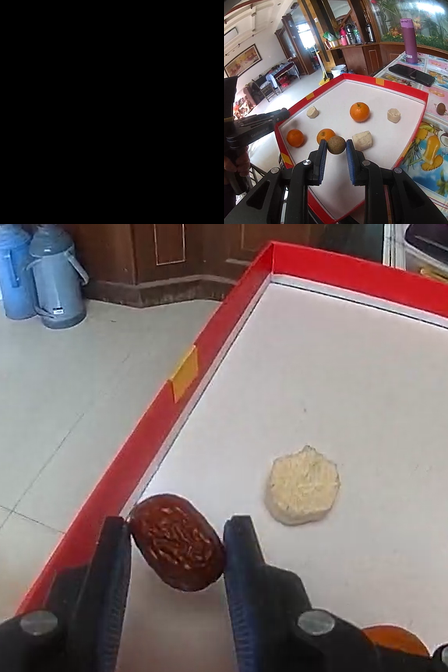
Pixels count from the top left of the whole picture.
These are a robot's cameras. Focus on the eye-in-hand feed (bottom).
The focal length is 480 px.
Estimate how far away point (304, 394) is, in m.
0.217
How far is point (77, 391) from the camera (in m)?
1.389
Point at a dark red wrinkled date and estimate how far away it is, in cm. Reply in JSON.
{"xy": [178, 553], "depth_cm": 11.5}
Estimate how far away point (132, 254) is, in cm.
153.6
